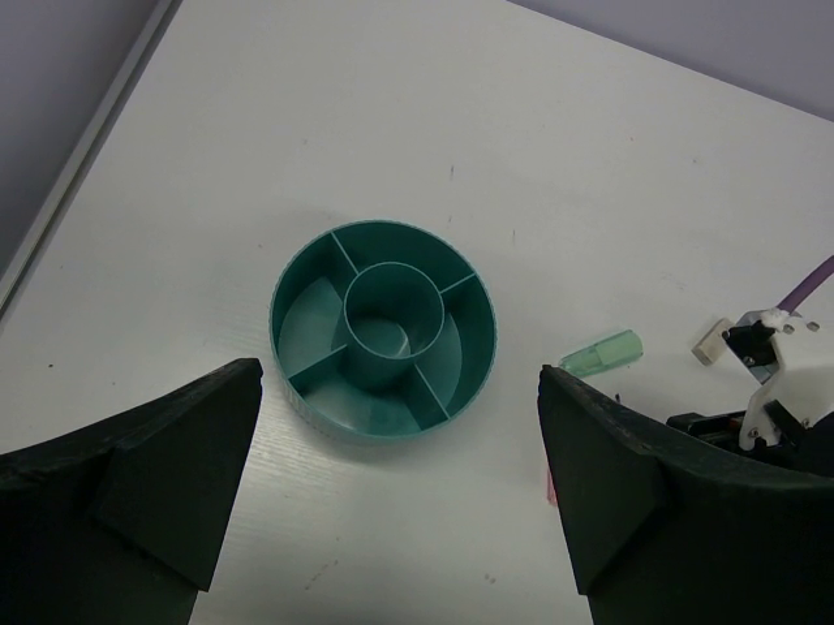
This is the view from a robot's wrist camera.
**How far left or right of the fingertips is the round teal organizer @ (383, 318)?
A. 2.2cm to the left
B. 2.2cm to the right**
A. 2.2cm to the left

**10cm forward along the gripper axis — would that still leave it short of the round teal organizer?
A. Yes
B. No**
A. Yes

